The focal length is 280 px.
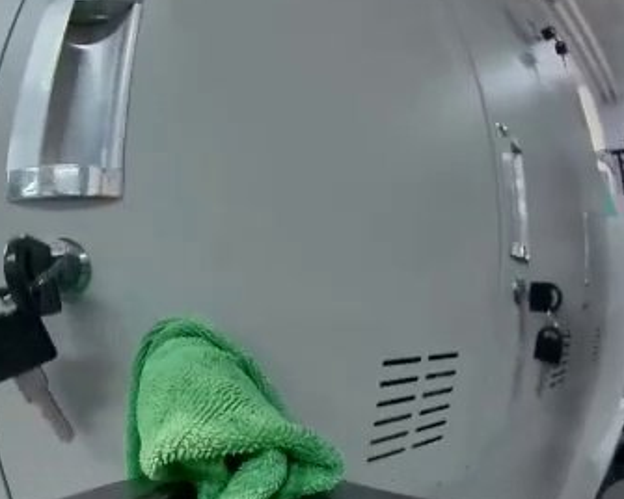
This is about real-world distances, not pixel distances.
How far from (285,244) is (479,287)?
202 millimetres

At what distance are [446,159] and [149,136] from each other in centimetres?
23.8

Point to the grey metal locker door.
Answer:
(269, 136)

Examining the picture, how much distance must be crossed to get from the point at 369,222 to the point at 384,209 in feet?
0.060

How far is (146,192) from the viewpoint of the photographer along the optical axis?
0.129 metres

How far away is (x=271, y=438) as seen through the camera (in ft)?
0.223

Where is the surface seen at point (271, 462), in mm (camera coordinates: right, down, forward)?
(-8, 61, 66)

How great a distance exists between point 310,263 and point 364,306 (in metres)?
0.049

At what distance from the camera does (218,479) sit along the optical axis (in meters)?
0.065

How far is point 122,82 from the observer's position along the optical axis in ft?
0.425

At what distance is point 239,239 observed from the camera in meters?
0.152

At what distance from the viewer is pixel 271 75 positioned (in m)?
0.180

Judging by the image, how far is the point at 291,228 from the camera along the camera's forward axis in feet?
0.556

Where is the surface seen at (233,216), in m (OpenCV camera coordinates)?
(-0.041, -0.019, 0.152)

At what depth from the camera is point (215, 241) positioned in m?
0.144
